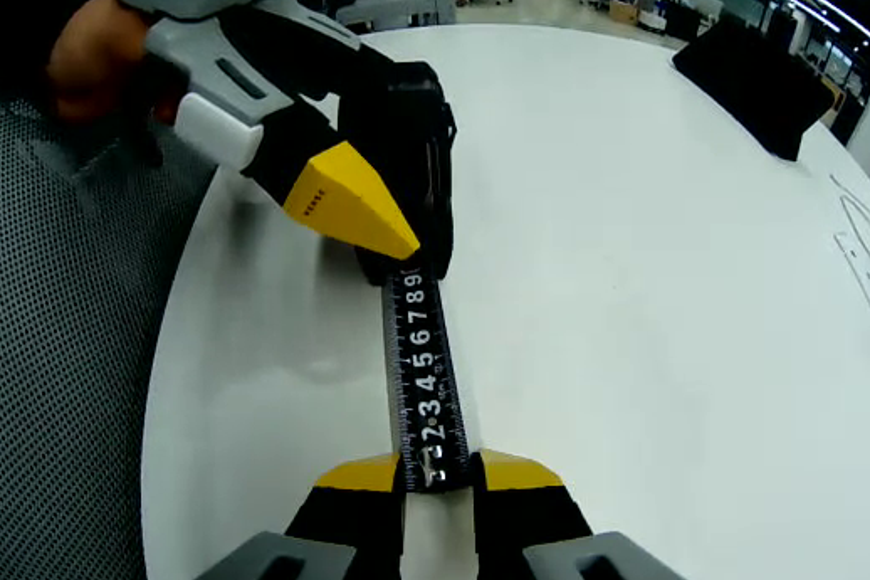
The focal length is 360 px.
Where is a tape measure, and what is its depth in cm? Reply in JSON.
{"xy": [424, 395], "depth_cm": 12.7}
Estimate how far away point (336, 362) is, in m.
0.150
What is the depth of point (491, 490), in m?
0.081
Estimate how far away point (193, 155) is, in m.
0.233
